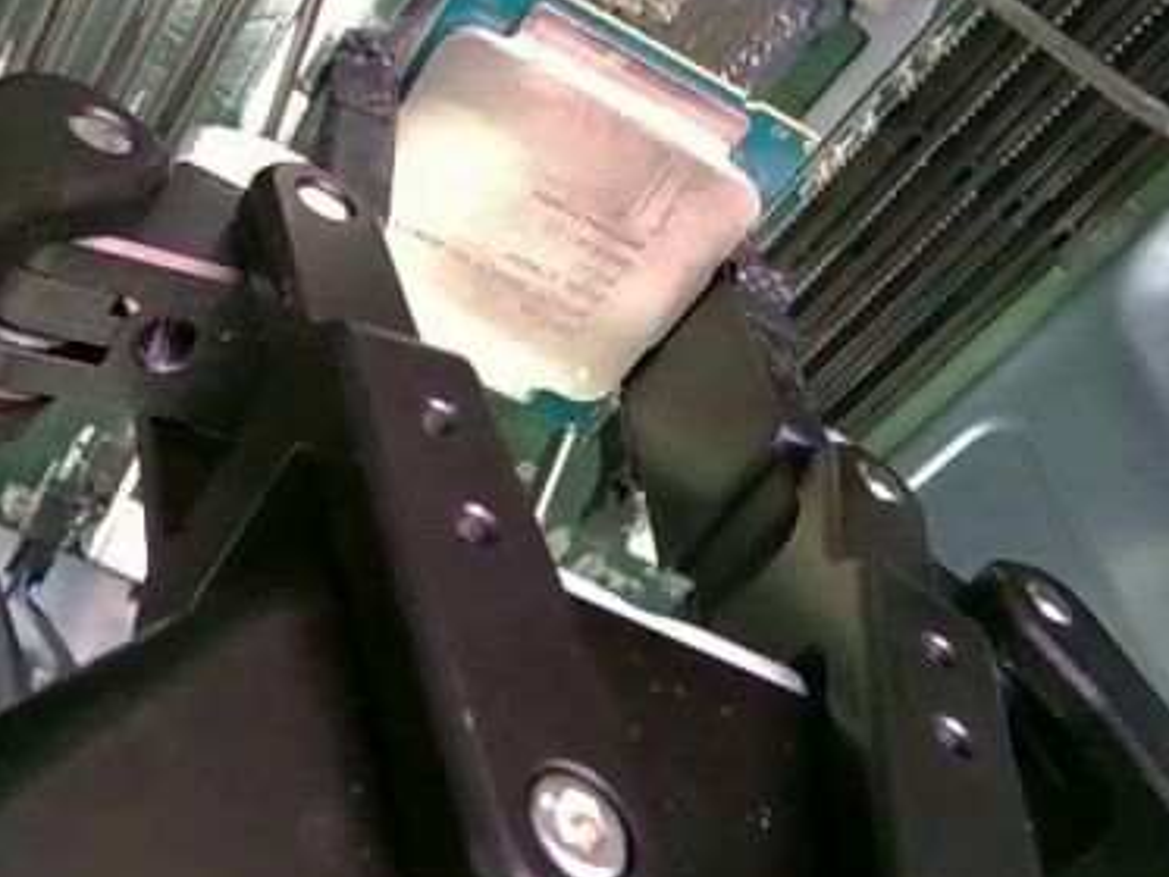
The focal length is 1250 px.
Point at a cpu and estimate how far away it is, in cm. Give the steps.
Location: (578, 192)
Edge pixels: (396, 108), (696, 284)
Span in the image = sqrt((696 - 396)^2 + (284 - 108)^2) = 348 px
Physical span: about 4.2 cm
Distance = focal length * physical span / span in the image = 1250 * 4.2 / 348 = 15.1 cm
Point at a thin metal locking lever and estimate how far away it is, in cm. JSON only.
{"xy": [1136, 98], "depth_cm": 12.8}
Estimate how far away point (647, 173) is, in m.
0.14
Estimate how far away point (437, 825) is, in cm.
6.1
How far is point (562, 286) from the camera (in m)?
0.15
